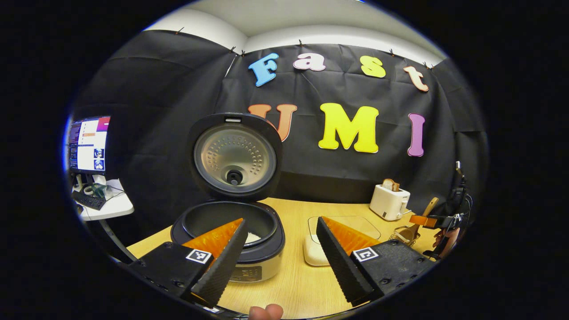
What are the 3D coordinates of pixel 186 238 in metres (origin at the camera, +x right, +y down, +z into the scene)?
(-0.150, 0.136, 0.147)

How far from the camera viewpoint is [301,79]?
73.0cm

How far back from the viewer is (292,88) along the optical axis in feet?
2.466

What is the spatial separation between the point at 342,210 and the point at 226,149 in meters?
0.611

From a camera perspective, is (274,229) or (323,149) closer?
(274,229)

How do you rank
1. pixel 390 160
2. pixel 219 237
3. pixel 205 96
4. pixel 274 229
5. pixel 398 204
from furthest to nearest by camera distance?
pixel 205 96 → pixel 390 160 → pixel 398 204 → pixel 274 229 → pixel 219 237

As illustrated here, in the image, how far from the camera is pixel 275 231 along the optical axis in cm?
22.7

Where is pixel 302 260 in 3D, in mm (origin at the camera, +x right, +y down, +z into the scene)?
(49, 286, 271)

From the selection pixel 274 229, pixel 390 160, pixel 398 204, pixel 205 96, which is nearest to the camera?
pixel 274 229

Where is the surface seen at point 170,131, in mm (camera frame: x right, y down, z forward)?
(-671, -202, 619)

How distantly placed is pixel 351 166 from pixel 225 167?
0.602m

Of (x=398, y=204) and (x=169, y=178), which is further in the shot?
(x=169, y=178)

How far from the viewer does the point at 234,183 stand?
30.9 cm

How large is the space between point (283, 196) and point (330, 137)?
1.485ft

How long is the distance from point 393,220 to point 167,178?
4.000 ft

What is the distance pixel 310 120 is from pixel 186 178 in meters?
0.852

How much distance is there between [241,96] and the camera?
842 millimetres

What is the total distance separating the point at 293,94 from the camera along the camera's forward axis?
75.3cm

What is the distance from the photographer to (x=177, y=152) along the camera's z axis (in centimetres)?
67.4

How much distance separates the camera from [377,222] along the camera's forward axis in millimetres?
452

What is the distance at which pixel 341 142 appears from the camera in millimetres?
673

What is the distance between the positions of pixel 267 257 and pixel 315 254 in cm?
16.6

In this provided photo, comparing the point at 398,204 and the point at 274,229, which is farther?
the point at 398,204
